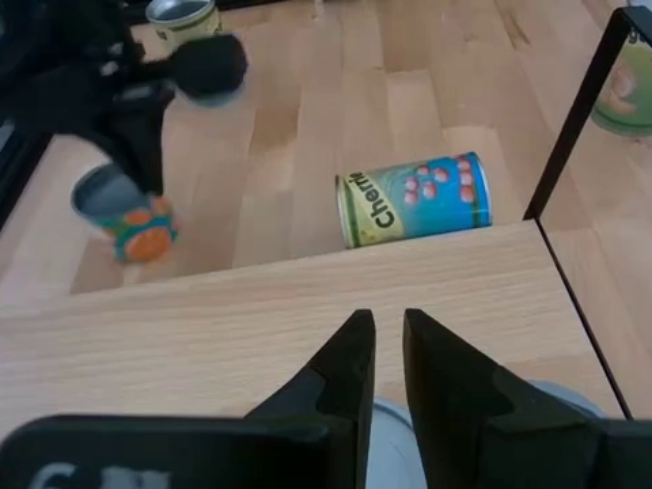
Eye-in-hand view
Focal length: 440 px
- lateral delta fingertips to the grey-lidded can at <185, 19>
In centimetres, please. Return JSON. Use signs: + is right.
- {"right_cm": -16.3}
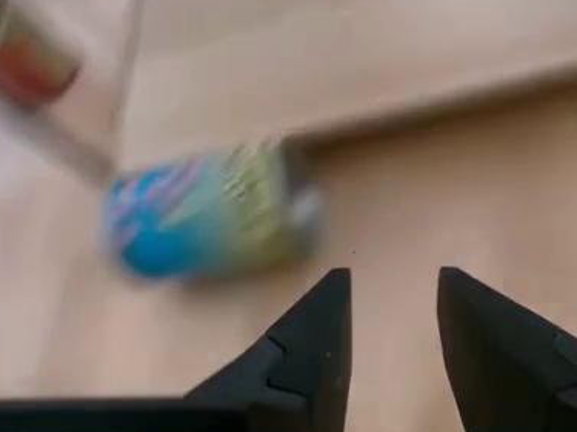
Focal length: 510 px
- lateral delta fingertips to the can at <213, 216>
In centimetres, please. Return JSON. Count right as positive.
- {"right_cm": -8.3}
